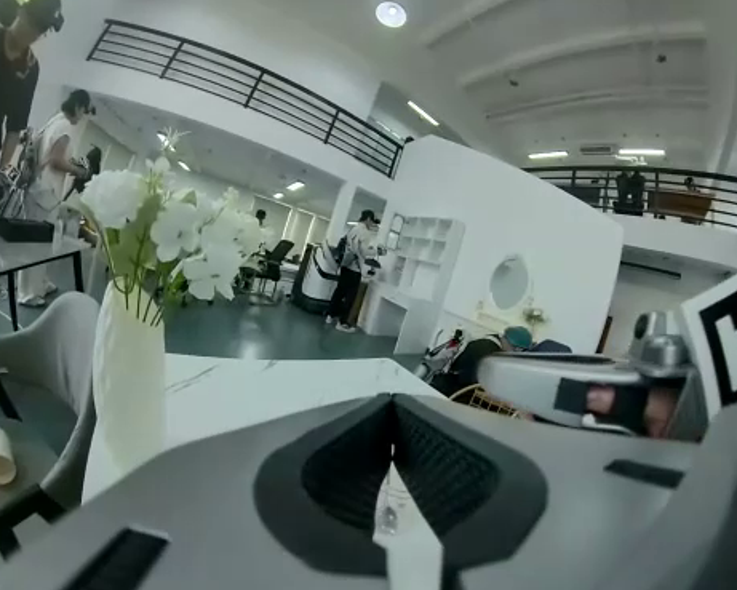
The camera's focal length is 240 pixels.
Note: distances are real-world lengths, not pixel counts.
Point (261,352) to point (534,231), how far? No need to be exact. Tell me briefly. That's roughly 3.0 m.
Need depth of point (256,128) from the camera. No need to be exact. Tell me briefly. That's 3.1 m.
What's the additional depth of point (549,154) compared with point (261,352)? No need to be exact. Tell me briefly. 2.8 m more distance.
